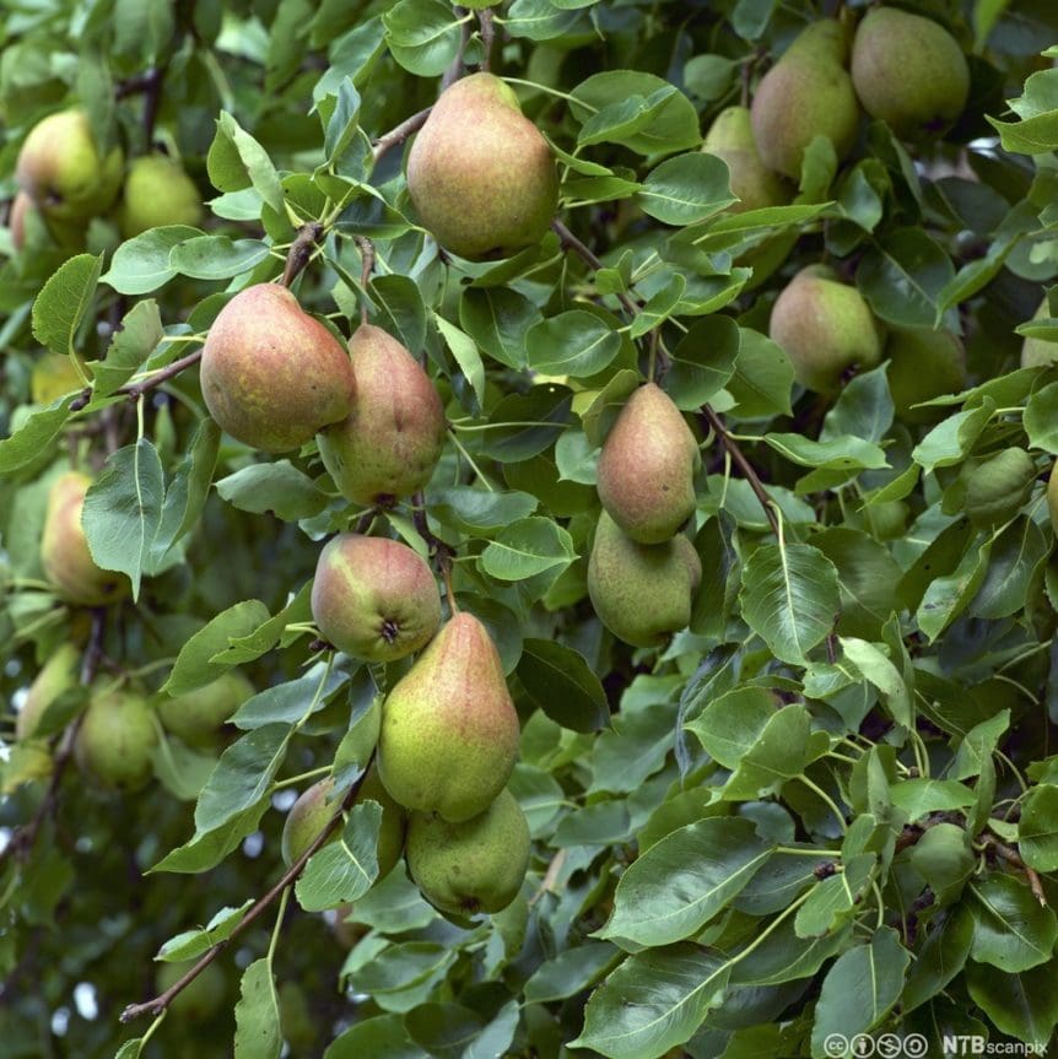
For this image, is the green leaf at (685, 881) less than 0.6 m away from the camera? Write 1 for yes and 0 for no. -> 0
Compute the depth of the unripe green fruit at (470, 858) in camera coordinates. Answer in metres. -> 1.20 m
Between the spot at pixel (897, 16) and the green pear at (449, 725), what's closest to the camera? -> the green pear at (449, 725)
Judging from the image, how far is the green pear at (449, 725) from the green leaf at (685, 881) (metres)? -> 0.13 m
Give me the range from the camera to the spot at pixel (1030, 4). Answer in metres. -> 1.61 m
